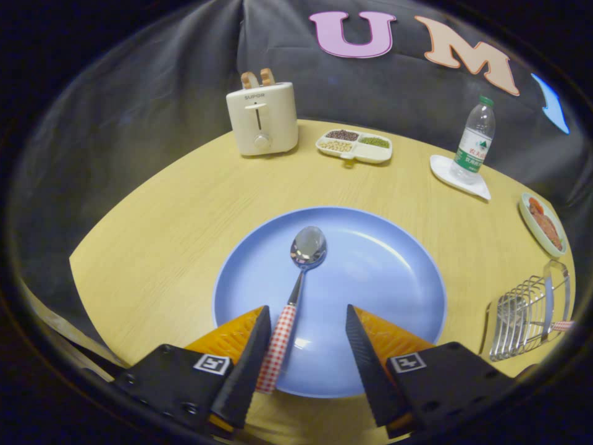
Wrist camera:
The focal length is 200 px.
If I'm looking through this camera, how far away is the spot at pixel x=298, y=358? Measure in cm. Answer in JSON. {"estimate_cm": 13.4}
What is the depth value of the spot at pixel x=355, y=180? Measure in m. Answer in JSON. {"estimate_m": 0.320}
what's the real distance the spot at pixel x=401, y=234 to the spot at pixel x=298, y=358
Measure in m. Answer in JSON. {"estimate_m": 0.176}
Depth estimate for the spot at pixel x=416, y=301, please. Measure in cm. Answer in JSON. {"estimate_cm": 15.5}
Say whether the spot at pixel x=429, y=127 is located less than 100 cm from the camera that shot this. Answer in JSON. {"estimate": true}
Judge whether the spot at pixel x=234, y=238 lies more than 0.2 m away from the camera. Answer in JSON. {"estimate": true}
